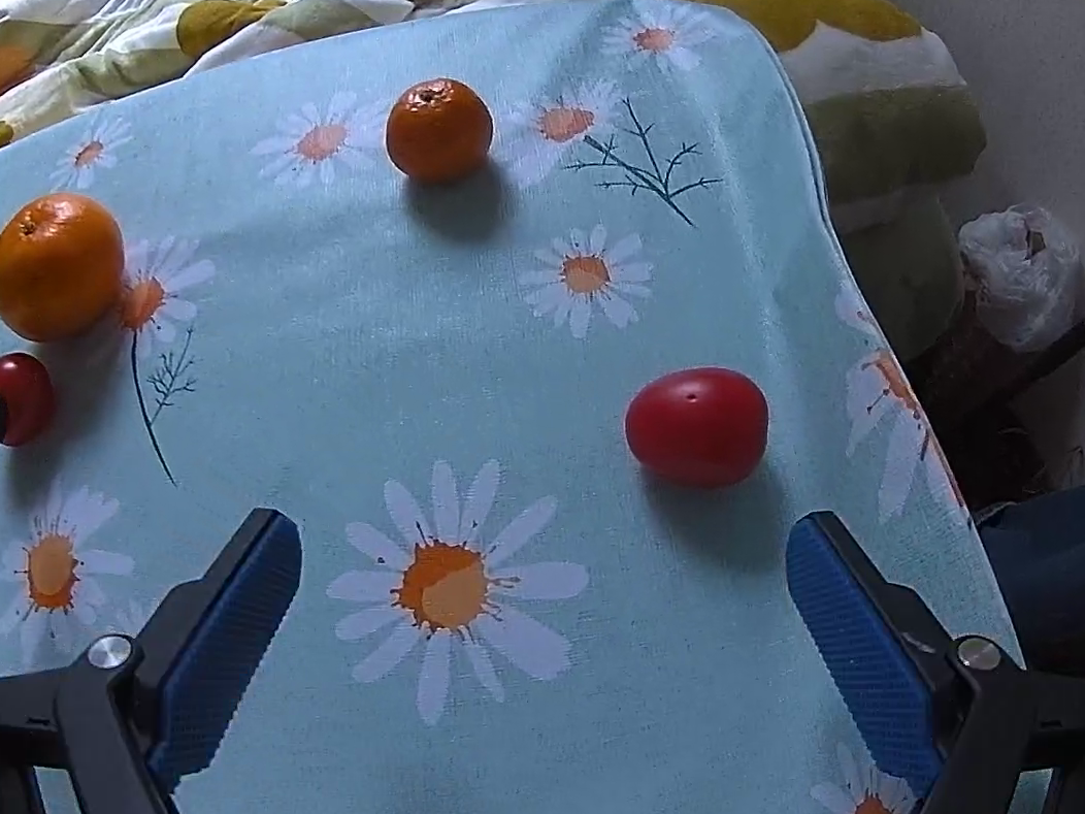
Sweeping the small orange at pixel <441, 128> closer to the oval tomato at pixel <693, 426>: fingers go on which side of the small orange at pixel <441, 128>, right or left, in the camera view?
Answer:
left
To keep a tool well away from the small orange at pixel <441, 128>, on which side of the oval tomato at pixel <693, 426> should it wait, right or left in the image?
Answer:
right
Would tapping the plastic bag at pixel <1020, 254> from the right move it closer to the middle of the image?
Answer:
yes
